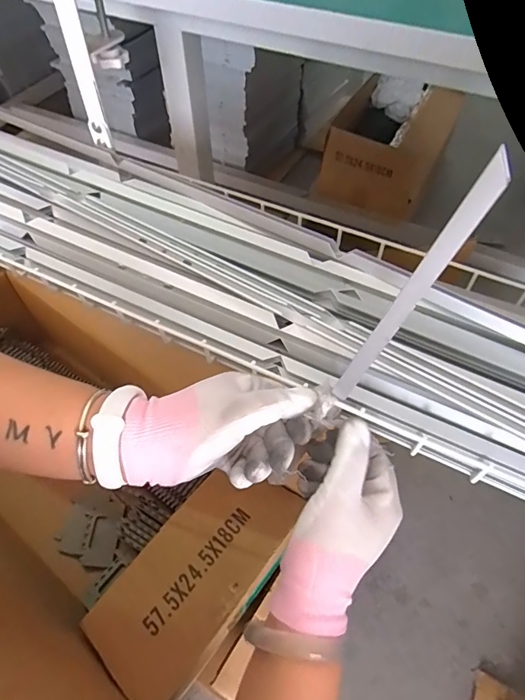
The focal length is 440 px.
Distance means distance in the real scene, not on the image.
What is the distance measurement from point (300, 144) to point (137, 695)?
4.780 feet

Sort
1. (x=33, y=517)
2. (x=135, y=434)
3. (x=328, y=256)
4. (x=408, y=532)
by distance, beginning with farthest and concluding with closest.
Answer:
(x=408, y=532) → (x=33, y=517) → (x=328, y=256) → (x=135, y=434)

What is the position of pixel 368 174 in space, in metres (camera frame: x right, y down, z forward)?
(0.255, -0.421, 1.046)

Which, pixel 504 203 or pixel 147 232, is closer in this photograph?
pixel 147 232

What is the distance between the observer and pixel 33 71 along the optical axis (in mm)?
1402

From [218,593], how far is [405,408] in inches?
10.72

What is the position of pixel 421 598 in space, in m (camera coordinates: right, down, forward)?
(0.275, 0.428, 0.751)

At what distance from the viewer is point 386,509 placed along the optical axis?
308 millimetres

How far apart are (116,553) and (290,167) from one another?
1220 mm

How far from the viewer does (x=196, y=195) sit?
1.439 feet

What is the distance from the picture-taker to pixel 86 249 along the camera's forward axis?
411 mm

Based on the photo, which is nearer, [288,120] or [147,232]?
[147,232]

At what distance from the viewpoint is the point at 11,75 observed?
1.397 meters

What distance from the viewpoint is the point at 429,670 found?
0.689m

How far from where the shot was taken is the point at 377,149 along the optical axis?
1.012 metres

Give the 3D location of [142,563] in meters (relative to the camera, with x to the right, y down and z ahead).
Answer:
(-0.130, 0.232, 0.473)

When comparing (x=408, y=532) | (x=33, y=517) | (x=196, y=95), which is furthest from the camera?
(x=408, y=532)

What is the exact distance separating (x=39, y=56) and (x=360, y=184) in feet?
3.614

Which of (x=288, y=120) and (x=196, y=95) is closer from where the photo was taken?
(x=196, y=95)

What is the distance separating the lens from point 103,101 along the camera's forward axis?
4.030 feet

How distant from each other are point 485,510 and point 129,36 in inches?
53.74

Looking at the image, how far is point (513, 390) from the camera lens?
31.9cm

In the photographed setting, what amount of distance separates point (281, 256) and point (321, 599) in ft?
0.886
